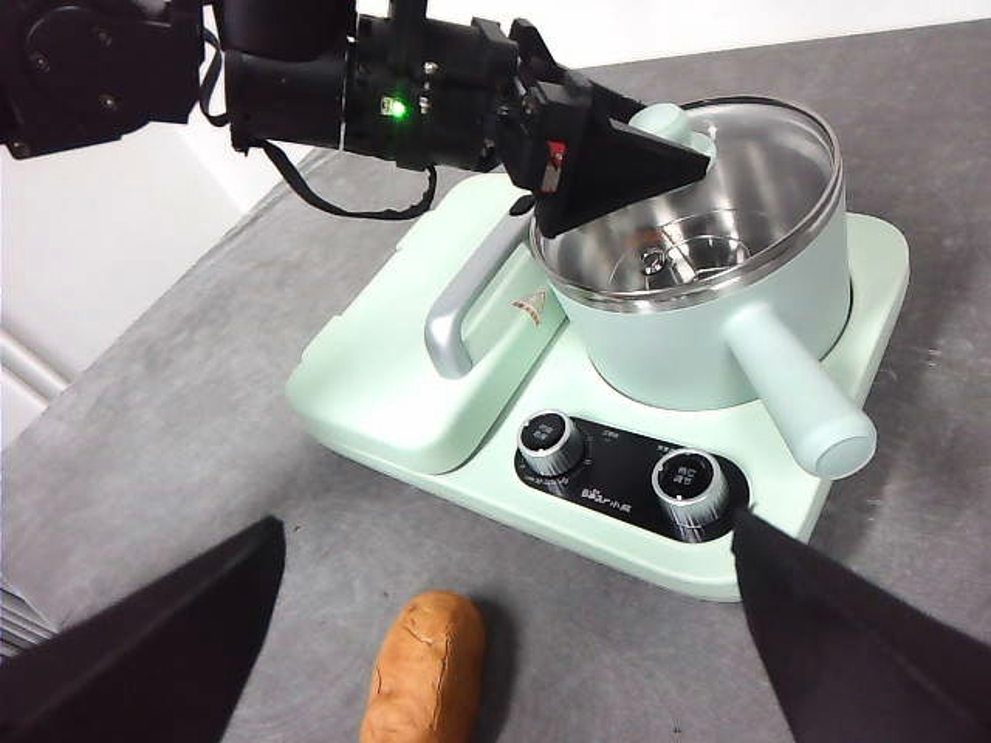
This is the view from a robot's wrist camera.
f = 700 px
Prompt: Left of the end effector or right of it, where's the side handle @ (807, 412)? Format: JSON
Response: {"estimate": "right"}

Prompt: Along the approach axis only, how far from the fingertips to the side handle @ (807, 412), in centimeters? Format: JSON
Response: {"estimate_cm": 14.6}

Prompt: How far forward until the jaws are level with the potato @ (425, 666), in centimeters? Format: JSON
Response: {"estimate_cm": 17.1}

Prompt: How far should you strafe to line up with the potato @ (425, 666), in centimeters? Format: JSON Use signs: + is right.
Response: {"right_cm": -4.2}

